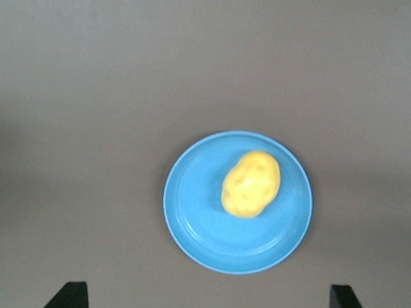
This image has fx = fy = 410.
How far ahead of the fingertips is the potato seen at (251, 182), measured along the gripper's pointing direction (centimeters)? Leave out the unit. 34.8
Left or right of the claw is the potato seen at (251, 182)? right
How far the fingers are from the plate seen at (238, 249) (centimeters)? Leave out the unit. 41.5
